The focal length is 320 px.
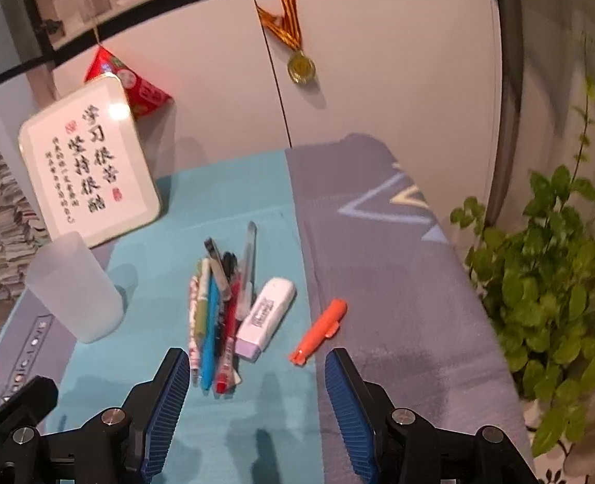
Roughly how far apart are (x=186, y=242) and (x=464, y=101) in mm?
686

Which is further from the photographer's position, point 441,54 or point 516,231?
point 516,231

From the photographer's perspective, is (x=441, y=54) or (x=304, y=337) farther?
(x=441, y=54)

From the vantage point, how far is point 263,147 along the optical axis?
2.375 feet

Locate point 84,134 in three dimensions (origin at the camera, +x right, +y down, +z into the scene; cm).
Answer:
(-30.4, -16.8, 37.3)

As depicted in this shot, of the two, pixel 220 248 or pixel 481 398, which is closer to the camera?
pixel 481 398

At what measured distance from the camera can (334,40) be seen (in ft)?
1.85

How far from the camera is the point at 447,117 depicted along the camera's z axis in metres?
0.66

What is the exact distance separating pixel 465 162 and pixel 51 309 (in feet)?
2.90

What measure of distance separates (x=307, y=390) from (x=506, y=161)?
84.4 cm

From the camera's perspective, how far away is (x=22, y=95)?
1.634 ft

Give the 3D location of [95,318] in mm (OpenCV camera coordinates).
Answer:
(-198, 73, 262)

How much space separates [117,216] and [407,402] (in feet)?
1.41

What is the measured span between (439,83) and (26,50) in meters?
0.96

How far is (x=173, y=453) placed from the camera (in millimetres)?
180

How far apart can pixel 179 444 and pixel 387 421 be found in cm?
18.7

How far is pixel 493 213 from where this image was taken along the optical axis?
84.6 cm

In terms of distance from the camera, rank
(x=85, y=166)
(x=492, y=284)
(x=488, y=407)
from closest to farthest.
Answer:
(x=488, y=407) → (x=85, y=166) → (x=492, y=284)

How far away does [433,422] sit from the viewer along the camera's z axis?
177 millimetres

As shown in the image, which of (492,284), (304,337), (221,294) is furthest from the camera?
(492,284)

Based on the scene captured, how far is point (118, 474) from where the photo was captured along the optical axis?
4.6 cm

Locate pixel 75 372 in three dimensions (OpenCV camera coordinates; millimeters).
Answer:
(-219, 127, 242)

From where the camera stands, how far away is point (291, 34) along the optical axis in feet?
1.79
